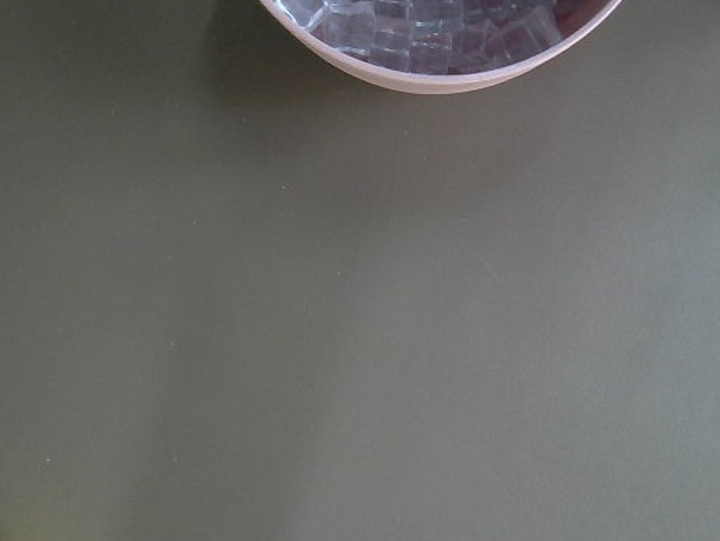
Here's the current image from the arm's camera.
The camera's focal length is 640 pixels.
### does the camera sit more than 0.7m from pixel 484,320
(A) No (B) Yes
A

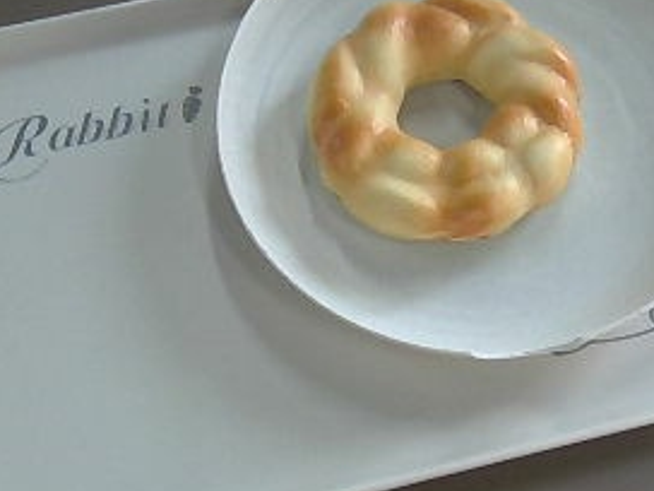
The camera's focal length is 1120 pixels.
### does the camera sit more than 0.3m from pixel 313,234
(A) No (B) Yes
B

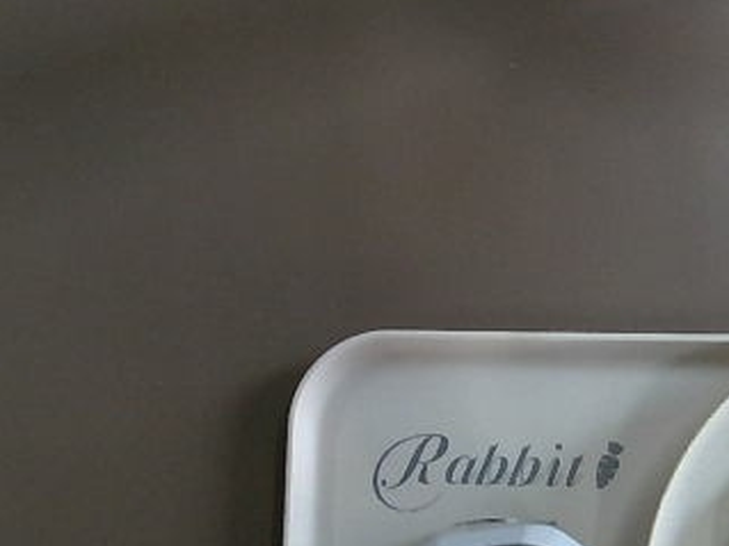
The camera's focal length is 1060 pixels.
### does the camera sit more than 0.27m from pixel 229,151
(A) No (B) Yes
B

